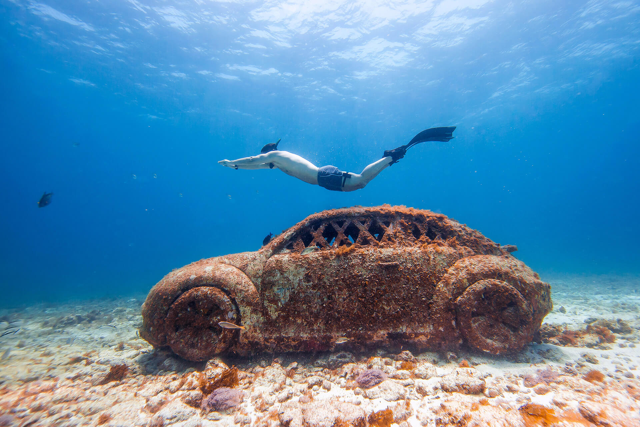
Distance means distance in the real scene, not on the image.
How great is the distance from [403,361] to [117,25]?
3445 cm

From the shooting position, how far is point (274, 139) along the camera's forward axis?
51812 millimetres

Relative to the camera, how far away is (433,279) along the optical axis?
12.0 feet

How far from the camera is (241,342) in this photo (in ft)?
12.0

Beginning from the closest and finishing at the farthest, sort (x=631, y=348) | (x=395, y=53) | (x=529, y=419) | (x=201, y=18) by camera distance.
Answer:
(x=529, y=419) < (x=631, y=348) < (x=201, y=18) < (x=395, y=53)

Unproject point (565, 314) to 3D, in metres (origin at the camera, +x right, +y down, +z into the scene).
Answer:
(8.16, 3.36, 7.28)

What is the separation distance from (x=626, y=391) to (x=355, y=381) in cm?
328

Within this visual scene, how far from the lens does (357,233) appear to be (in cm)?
488

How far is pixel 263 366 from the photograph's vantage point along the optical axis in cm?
359

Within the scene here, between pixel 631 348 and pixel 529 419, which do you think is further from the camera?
pixel 631 348

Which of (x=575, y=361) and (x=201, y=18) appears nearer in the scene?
(x=575, y=361)

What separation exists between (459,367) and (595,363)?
223cm

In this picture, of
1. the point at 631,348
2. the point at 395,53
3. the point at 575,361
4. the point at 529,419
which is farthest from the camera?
the point at 395,53

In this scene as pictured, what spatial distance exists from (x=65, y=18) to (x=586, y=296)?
45.1m

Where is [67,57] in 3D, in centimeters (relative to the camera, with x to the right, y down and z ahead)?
(-2845, -1758, 2472)

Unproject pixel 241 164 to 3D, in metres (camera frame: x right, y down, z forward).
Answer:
(-2.30, -1.43, 6.43)

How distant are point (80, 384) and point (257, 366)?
2.72m

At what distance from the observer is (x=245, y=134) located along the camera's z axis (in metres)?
48.8

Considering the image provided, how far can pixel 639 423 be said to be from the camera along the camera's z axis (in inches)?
82.1

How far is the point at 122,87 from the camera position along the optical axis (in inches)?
1182

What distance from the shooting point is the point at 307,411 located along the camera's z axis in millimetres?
2535

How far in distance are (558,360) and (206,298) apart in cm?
580

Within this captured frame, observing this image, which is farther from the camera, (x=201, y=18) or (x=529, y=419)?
(x=201, y=18)
